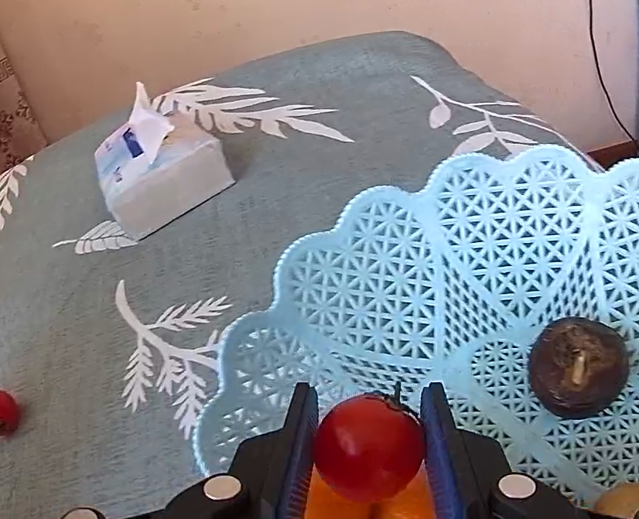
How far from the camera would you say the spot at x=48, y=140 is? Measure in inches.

42.9 inches

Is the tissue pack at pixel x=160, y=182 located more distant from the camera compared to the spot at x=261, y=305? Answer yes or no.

yes

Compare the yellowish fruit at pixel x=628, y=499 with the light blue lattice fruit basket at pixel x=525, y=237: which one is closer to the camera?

the yellowish fruit

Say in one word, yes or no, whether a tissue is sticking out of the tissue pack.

Yes

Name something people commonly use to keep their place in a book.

A bookmark

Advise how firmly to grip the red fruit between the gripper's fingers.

Gently, to avoid bruising it

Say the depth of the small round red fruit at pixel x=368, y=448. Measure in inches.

4.0 inches

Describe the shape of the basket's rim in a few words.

Wavy, with scalloped edges

